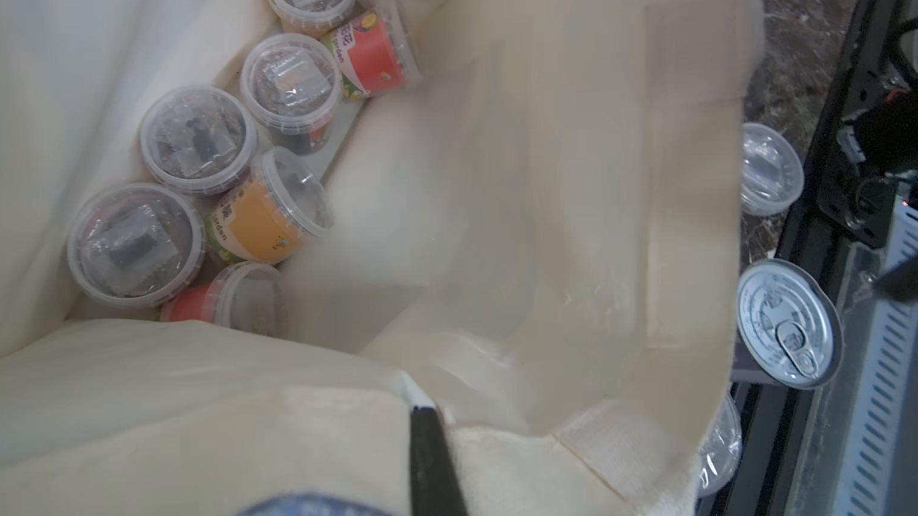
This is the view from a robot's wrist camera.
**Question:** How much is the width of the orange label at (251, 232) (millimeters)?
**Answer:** Maybe 46 millimeters.

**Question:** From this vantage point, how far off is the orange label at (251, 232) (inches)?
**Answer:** I'd estimate 9.6 inches.

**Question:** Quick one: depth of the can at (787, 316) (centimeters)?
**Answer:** About 26.0 centimeters.

